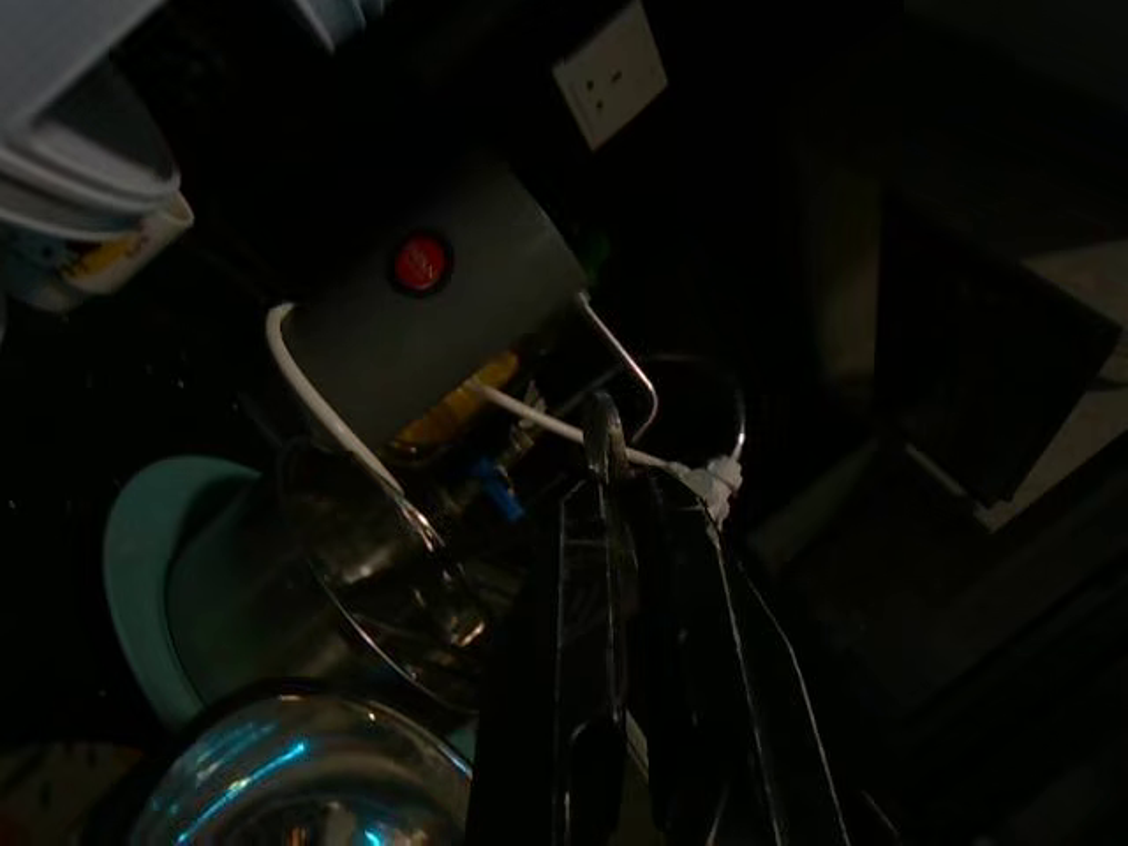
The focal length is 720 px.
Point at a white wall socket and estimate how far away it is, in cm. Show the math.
Pixel: (608, 80)
Edge pixels: (572, 111), (654, 41)
Apparent span = sqrt((654 - 572)^2 + (111 - 41)^2) = 108 px
Real span: about 8.0 cm
Depth = focal length * real span / apparent span = 720 * 8.0 / 108 = 53.3 cm
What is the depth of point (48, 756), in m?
0.201
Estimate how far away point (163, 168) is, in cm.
26.0
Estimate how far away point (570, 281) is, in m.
0.500
